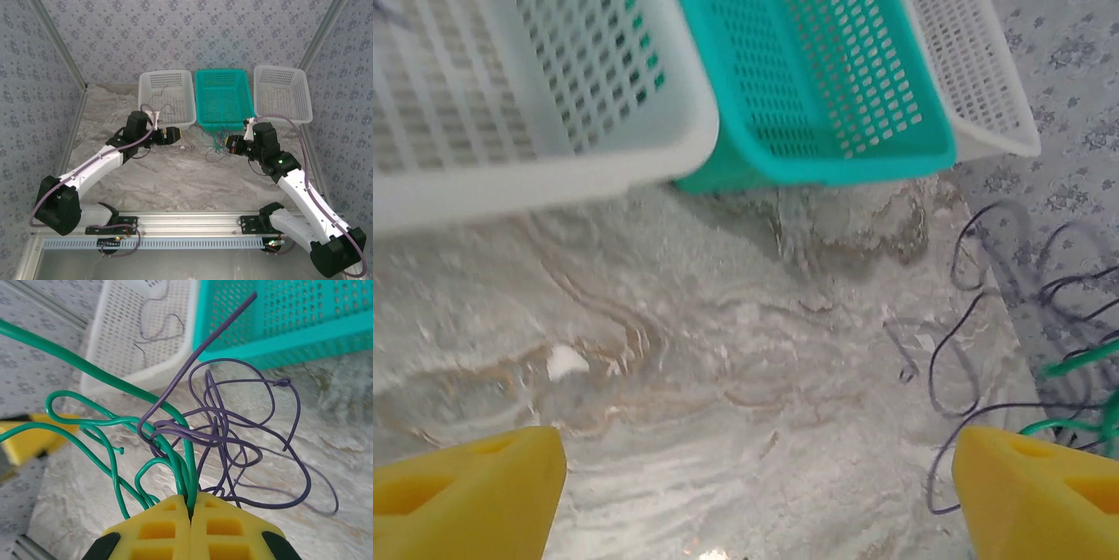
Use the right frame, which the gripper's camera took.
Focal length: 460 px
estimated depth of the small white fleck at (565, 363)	24.4 cm
